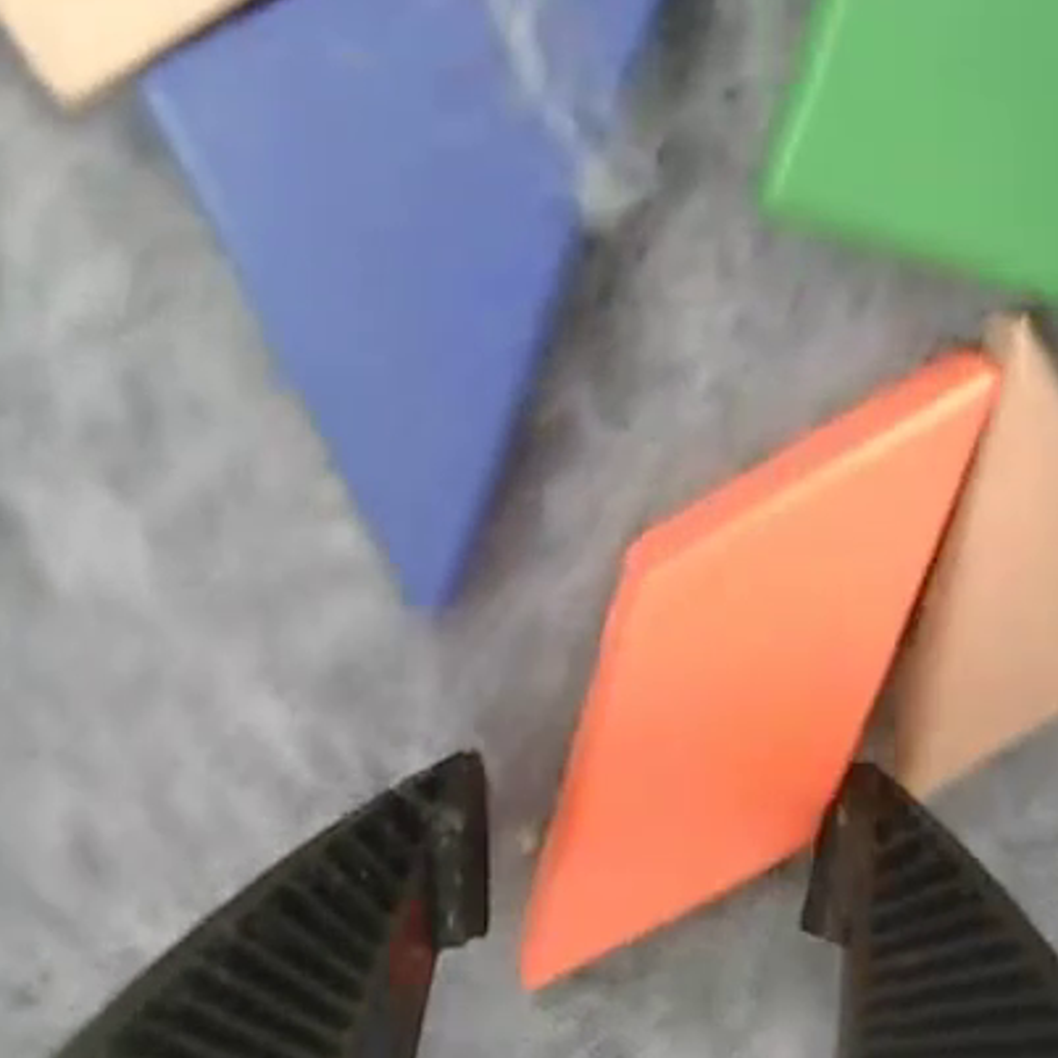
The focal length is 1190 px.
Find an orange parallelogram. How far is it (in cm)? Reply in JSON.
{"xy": [759, 611], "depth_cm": 11.2}
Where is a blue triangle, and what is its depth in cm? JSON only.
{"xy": [380, 172], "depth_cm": 9.6}
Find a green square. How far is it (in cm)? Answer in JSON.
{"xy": [1040, 132], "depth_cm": 9.5}
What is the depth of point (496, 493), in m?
0.114
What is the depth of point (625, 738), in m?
0.117
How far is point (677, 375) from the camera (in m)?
0.110
